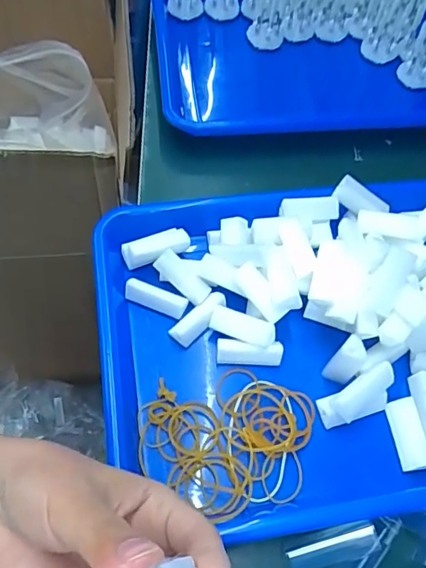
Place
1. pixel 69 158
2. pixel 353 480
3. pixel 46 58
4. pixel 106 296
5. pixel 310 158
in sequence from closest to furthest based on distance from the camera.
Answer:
pixel 353 480 → pixel 106 296 → pixel 310 158 → pixel 69 158 → pixel 46 58

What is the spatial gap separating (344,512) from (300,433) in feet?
0.19

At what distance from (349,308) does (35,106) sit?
573mm

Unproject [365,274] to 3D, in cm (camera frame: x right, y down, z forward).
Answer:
(10.8, -0.6, 35.4)

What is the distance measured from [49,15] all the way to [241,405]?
660mm

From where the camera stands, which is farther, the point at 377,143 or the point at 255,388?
the point at 377,143

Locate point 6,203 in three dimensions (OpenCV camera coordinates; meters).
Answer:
(-0.236, -0.092, 0.570)

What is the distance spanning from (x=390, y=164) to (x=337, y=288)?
202mm

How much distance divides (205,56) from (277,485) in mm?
482

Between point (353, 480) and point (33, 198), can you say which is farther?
point (33, 198)

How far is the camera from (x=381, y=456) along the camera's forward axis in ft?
1.08

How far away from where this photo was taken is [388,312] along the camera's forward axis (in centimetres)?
33.8

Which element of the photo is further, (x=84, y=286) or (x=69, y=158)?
(x=84, y=286)

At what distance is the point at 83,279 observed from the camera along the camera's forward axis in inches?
27.92

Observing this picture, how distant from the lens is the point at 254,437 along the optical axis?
32.1cm

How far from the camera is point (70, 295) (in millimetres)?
736

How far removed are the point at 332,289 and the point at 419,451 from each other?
4.71 inches

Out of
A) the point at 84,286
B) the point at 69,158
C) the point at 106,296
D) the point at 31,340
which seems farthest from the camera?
the point at 31,340

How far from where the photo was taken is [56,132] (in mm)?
743

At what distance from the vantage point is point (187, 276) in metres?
0.37

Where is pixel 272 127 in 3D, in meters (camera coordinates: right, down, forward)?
(0.056, -0.147, 0.478)

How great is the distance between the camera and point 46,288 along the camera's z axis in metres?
0.71

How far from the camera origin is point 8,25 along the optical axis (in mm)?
741
